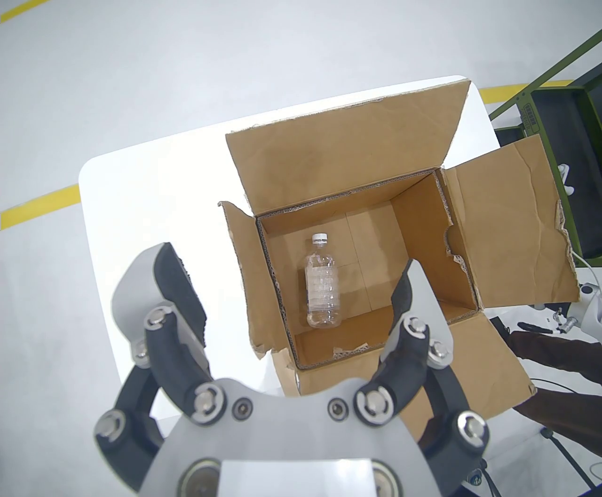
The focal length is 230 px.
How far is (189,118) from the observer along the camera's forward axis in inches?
44.88

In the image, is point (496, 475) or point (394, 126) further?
point (496, 475)

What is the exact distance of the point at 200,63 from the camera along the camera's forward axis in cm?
117.4

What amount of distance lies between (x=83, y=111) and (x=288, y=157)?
60.86 inches

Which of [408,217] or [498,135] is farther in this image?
[498,135]

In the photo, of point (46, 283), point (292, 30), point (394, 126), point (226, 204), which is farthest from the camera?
point (292, 30)

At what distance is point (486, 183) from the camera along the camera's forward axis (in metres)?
0.32

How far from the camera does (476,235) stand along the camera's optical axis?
333mm

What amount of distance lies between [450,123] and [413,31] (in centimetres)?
160.9

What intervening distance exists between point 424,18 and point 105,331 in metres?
2.55

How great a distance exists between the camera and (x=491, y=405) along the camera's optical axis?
0.25 meters

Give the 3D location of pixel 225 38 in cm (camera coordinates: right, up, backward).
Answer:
(-38.2, 120.2, -119.7)

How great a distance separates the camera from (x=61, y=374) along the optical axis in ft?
3.25

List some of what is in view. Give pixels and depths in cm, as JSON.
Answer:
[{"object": "white cap", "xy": [320, 238], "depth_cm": 44.8}, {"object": "box", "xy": [348, 150], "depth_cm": 28.9}]

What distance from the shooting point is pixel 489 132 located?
1.748 feet

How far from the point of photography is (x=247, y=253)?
0.24 meters

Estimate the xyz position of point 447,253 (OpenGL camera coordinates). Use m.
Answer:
(0.263, -0.004, -0.378)

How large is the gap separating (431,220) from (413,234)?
0.07 metres
